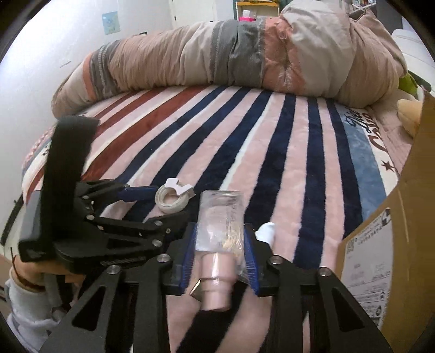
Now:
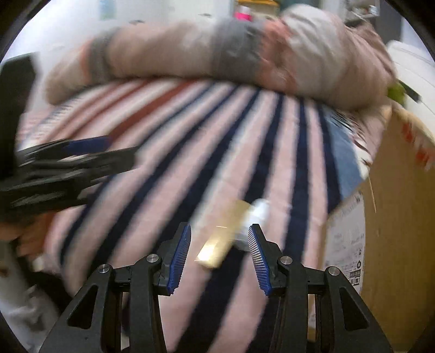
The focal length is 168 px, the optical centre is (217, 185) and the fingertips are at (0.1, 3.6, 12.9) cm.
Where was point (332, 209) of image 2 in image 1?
[352, 229]
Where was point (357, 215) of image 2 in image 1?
[383, 243]
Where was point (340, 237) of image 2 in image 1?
[360, 268]
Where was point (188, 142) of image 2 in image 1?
[184, 154]
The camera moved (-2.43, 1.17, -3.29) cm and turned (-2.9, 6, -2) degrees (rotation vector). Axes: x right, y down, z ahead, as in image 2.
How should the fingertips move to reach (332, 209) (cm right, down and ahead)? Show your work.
In image 1: (352, 229)
Lens distortion: too large to triangulate
Depth ≈ 20.2 cm
Right of the camera ≈ 16.9 cm
Down from the camera ≈ 3.5 cm
From the fingertips = (right, down, depth) − fingertips = (16.9, 3.5, 20.2) − (0.1, 3.6, 12.9) = (16.8, -0.1, 7.3) cm
If I closed now, would that point be between the fingertips? no
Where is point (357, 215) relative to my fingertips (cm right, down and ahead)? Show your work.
In image 1: (383, 243)
Lens distortion: too large to triangulate
Depth ≈ 11.1 cm
Right of the camera ≈ 12.9 cm
Down from the camera ≈ 2.8 cm
From the fingertips = (right, down, depth) − fingertips = (12.9, 2.8, 11.1) − (0.1, 3.6, 12.9) = (12.8, -0.8, -1.8) cm
If I closed now, would that point be between the fingertips? no
